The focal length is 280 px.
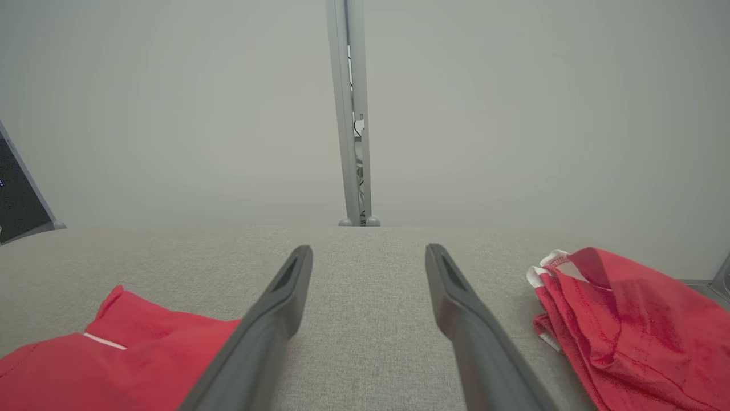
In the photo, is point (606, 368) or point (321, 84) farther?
point (321, 84)

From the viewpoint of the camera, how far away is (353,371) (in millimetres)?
222

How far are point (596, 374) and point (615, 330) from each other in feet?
0.140

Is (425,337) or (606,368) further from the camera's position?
(425,337)

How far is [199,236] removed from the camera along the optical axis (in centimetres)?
45.1

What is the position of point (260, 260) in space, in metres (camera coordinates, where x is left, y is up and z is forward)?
(0.137, -0.042, 0.365)

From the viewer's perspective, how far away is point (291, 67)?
2.040ft

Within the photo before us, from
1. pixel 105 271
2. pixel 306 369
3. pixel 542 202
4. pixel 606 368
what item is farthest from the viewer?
pixel 542 202

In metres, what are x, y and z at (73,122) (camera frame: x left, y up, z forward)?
(0.799, 0.290, 0.732)

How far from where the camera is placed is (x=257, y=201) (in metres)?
0.778

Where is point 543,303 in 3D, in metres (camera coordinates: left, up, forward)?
(-0.150, -0.064, 0.234)

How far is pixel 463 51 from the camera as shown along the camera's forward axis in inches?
22.49

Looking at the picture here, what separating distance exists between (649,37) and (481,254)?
1.937ft

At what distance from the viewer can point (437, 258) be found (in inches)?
3.81

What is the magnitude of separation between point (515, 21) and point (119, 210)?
115.2cm

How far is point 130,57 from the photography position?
2.116ft

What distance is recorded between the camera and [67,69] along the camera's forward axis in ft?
2.197

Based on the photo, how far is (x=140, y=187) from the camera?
79.9cm

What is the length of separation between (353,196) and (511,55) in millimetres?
462

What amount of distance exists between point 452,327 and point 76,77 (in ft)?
3.457

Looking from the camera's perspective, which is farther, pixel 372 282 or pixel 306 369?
pixel 372 282

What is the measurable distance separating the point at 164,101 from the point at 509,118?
0.823 m

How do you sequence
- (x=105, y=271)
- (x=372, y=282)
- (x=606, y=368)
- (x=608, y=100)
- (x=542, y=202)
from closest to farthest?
(x=606, y=368) → (x=372, y=282) → (x=105, y=271) → (x=608, y=100) → (x=542, y=202)
